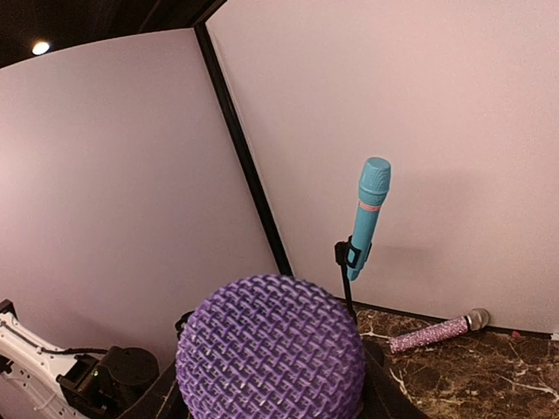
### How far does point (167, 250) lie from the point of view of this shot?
The camera is 76.8 cm from point (167, 250).

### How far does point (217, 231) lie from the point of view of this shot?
The camera is 87.1 cm from point (217, 231).

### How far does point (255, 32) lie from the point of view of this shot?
The camera is 69.7 cm from point (255, 32).

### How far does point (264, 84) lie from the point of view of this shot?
The camera is 75.5 cm from point (264, 84).

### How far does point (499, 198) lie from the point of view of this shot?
The camera is 44.3 cm from point (499, 198).

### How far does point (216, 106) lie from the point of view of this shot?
The camera is 87.4 cm from point (216, 106).

